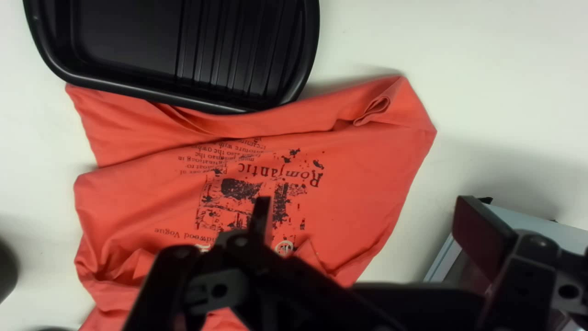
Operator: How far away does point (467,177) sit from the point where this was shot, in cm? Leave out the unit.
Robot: 42.5
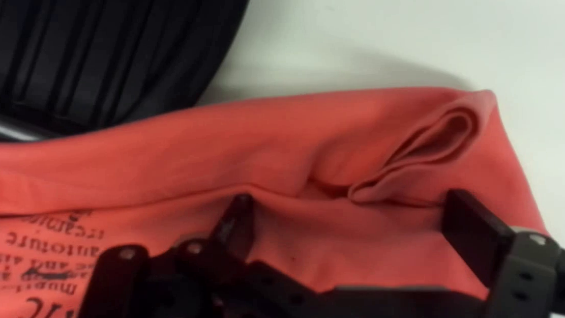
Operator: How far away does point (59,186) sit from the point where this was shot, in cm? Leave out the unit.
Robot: 13.6
